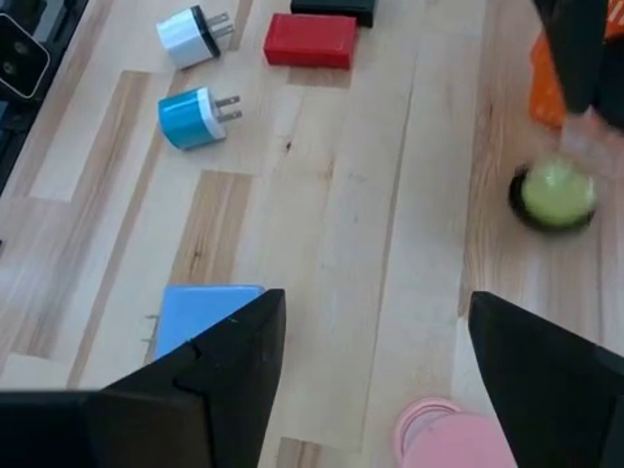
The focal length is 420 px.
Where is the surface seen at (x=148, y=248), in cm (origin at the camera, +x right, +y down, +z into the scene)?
(-10.5, 1.0, 28.1)

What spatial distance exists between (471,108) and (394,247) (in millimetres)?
111

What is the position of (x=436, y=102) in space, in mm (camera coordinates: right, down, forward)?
(85, -90, 284)

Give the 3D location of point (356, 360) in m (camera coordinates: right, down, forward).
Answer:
(0.026, 0.072, 0.238)

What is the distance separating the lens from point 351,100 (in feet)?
0.966

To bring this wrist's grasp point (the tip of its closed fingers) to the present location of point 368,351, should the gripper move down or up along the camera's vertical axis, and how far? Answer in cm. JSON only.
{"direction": "down", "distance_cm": 4.8}

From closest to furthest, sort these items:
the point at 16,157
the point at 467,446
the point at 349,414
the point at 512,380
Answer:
the point at 512,380 < the point at 467,446 < the point at 349,414 < the point at 16,157

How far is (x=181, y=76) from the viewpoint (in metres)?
0.324

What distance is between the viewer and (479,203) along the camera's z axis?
257 millimetres

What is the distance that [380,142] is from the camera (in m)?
0.281

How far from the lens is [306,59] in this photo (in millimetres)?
301

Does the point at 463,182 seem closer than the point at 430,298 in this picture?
No

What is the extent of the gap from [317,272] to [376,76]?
5.81 inches

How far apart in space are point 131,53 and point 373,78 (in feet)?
0.626

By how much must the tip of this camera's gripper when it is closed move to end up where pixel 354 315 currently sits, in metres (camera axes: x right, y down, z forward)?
(0.008, 0.028, 0.138)

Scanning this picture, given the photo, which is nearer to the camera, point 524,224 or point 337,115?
point 524,224

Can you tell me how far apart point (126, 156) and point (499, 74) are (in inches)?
10.51

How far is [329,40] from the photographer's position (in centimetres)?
29.3

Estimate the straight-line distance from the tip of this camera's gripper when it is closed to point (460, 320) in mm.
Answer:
148

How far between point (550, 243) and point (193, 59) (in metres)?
0.275

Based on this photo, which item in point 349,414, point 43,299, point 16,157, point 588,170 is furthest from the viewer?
point 16,157

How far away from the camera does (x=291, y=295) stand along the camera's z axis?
0.840 feet

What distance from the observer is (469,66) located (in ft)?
0.949

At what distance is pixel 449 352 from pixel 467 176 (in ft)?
0.363

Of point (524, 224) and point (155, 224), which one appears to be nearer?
point (524, 224)

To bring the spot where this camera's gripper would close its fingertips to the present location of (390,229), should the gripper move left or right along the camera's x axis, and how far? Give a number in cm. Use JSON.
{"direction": "right", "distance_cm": 3.2}

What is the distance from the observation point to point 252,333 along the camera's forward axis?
0.080 metres
